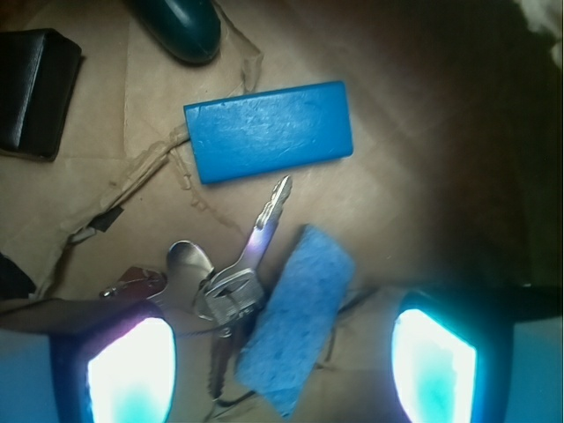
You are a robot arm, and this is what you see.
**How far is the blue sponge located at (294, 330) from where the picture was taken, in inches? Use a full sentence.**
The blue sponge located at (294, 330) sits 4.3 in from the camera.

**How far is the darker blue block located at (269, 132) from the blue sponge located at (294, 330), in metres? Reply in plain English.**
Straight-line distance, the darker blue block located at (269, 132) to the blue sponge located at (294, 330): 0.075 m.

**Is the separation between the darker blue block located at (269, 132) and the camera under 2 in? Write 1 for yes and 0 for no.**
0

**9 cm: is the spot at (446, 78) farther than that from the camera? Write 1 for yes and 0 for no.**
1

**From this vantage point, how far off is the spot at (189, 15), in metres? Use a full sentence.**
The z-distance from the camera to the spot at (189, 15) is 0.101 m.

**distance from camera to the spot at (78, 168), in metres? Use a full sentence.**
Seen from the camera, the spot at (78, 168) lies at a depth of 0.117 m.

